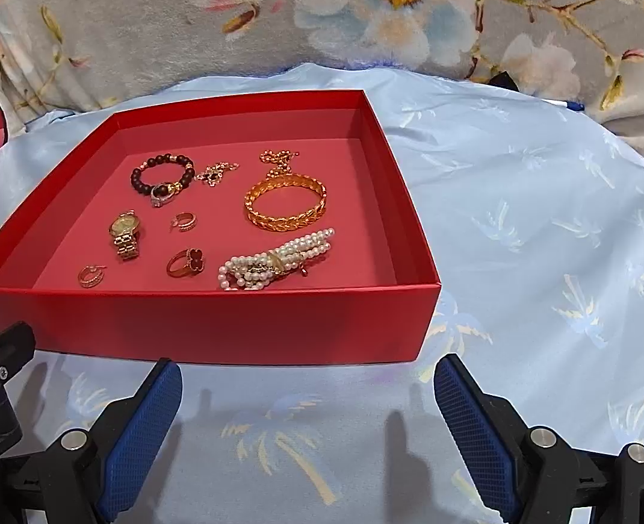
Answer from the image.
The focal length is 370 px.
1. Tell me the distance from the camera to point (345,40). Roughly is fine. Reply in plain English.
In camera coordinates, point (345,40) has a depth of 0.41 m.
2. What distance separates point (43,233) from the camera? Roughly is fine. Reply in plain English.
The scene depth at point (43,233) is 0.21 m.
3. What distance is point (581,41) from the camera at? Roughly is fine. Reply in plain English.
From the viewpoint of this photo, point (581,41) is 0.33 m away.
4. Judging by depth only, is point (149,401) nearer to the viewer than point (409,152)? Write 1 for yes and 0 for no.
1
5. Along the viewing direction, how far away is point (463,309)? Roughly is fine. Reply in plain English.
Measured from the camera, point (463,309) is 0.19 m away.
